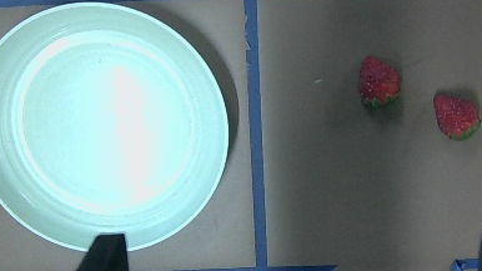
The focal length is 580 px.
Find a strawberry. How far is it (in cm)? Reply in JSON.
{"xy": [378, 80], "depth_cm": 43.1}
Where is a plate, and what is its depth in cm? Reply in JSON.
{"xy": [98, 118], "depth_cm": 45.9}
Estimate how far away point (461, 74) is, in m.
0.46
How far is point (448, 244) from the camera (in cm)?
48.8
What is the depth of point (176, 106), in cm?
45.4
